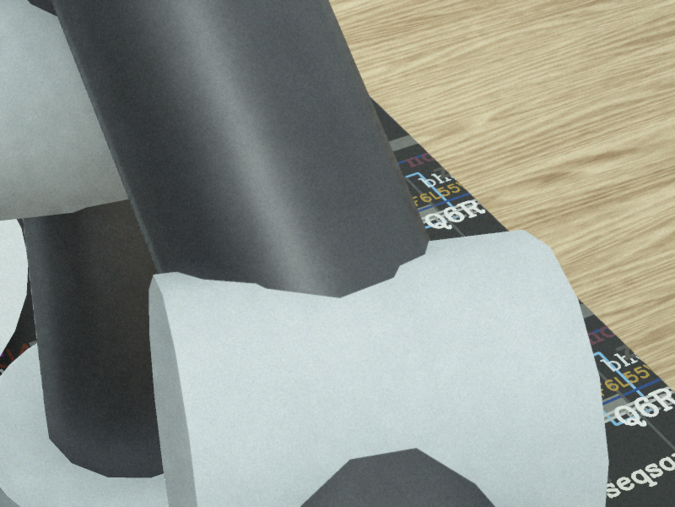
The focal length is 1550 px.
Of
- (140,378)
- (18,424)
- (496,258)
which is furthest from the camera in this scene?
(18,424)

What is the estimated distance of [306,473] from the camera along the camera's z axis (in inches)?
14.38

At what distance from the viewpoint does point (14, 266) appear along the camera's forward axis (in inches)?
27.45

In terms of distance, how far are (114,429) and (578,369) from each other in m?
0.240

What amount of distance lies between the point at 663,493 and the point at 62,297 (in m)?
0.264

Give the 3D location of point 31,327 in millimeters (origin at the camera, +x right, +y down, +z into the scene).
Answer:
(-138, 33, 699)

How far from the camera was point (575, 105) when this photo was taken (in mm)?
2411

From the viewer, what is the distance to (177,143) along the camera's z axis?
15.66 inches

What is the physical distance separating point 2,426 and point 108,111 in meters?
0.229

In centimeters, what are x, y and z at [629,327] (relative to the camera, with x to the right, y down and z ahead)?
(38.1, 9.6, 202.6)

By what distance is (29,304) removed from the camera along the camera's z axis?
0.711m

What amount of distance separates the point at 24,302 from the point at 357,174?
1.146 feet

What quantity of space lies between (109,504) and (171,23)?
0.238 metres

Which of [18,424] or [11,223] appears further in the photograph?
[11,223]

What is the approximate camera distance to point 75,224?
20.10 inches

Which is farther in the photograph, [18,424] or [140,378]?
[18,424]

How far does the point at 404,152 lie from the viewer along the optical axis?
81.2cm

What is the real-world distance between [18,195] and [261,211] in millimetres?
122

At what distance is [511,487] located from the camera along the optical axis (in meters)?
0.377

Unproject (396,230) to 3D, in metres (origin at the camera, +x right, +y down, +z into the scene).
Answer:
(0.015, -0.006, 0.401)

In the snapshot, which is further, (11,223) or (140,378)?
(11,223)

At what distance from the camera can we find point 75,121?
1.532 feet

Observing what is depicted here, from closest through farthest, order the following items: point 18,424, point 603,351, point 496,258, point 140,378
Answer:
point 496,258 → point 140,378 → point 18,424 → point 603,351
